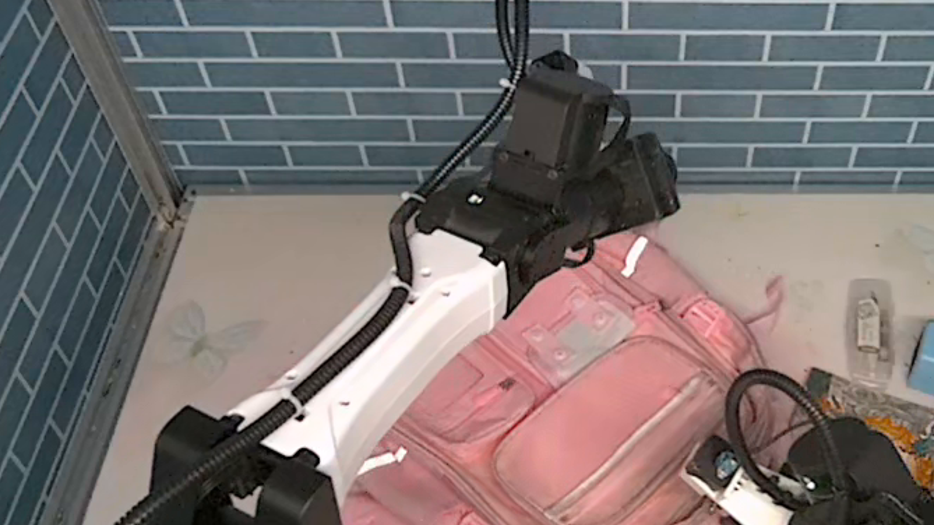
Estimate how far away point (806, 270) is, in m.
1.16
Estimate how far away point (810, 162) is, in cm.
125.2
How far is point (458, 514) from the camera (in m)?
0.92
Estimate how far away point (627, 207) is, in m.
0.80
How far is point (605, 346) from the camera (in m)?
1.03
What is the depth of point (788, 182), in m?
1.28
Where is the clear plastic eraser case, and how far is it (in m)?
(873, 302), 1.116 m
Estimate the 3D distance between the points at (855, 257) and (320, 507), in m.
0.81
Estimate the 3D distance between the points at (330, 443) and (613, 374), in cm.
52.2
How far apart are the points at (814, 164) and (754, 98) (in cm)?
13.5
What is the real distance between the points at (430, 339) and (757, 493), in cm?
28.5
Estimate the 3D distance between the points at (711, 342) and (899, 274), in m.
0.26
